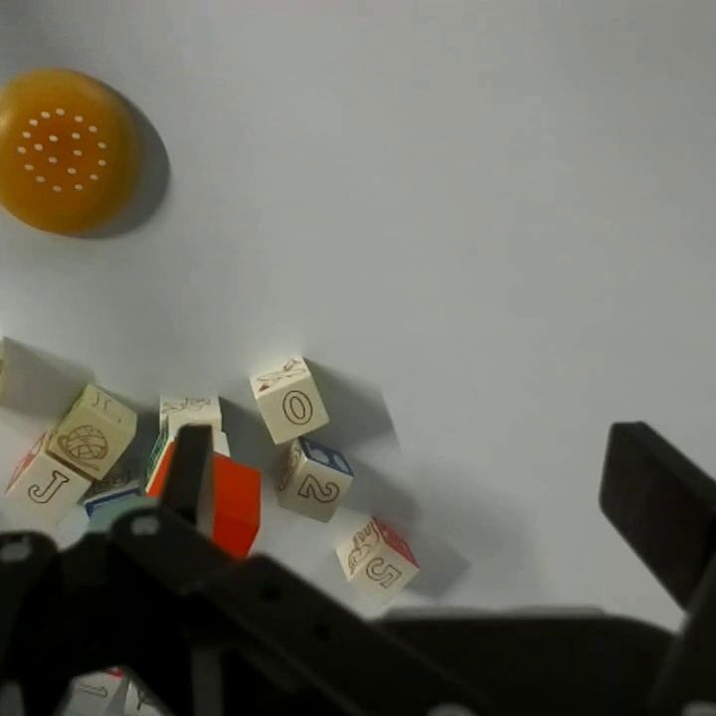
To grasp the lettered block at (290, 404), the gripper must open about thirty-one millimetres.
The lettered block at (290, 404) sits three hundred seventy millimetres from the camera.
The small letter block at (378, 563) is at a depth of four hundred six millimetres.
